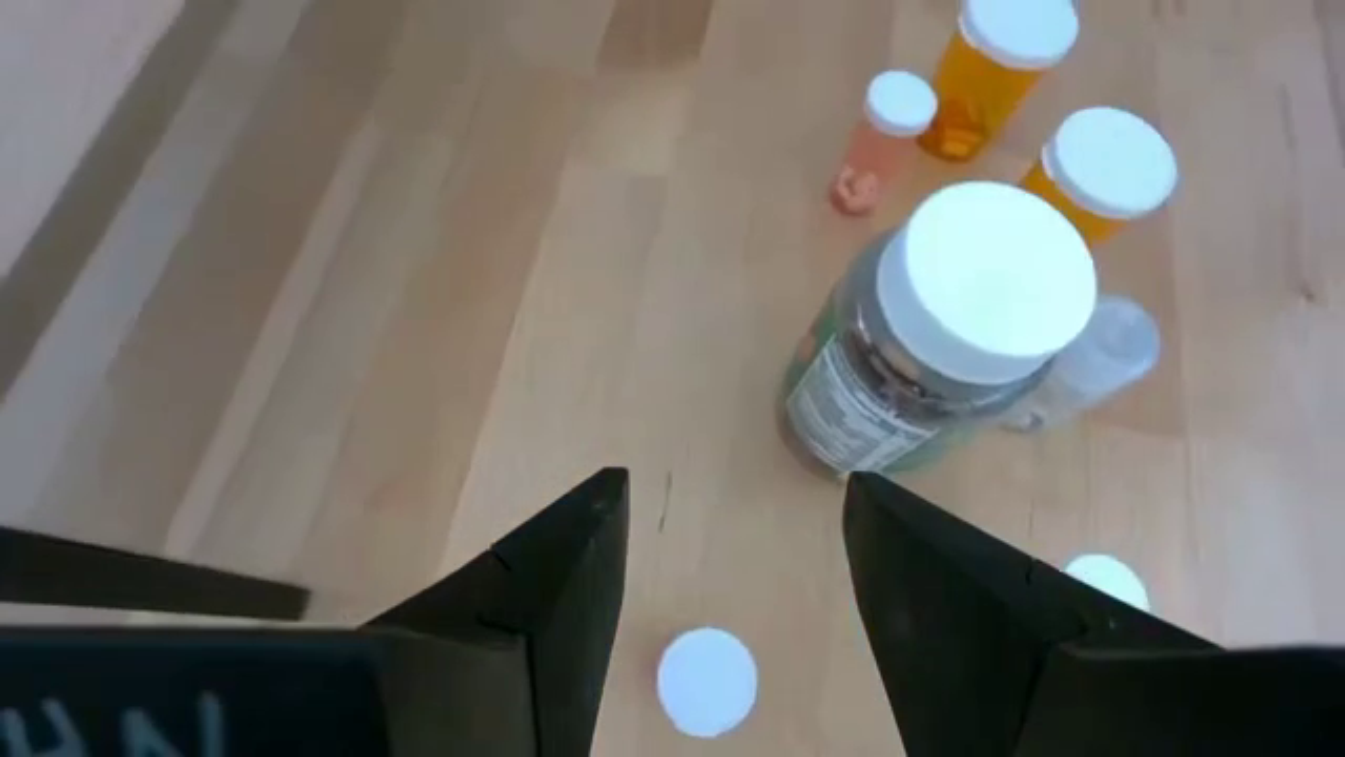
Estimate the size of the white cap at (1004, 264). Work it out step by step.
Real size ≈ 5.3 cm
Edge pixels: (904, 348), (1062, 216)
Apparent size = √((1062 − 904)² + (348 − 216)²) = 206 px
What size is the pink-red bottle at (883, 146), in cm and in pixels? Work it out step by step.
Real size ≈ 6.1 cm
Edge pixels: (858, 214), (911, 74)
Apparent size = √((911 − 858)² + (214 − 74)²) = 150 px
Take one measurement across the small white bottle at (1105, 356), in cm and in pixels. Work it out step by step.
Real size ≈ 5.6 cm
Edge pixels: (1051, 425), (1144, 309)
Apparent size = √((1144 − 1051)² + (425 − 309)²) = 149 px
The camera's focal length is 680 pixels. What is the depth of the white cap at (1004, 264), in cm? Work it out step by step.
Distance from the camera = focal length × real size ÷ apparent size = 680 × 5.3 ÷ 206 = 17.5 cm
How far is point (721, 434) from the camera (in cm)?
26.4
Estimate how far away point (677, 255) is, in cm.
28.8
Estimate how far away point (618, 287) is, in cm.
28.1
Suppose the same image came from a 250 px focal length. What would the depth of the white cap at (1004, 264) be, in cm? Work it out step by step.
Distance from the camera = focal length × real size ÷ apparent size = 250 × 5.3 ÷ 206 = 6.4 cm
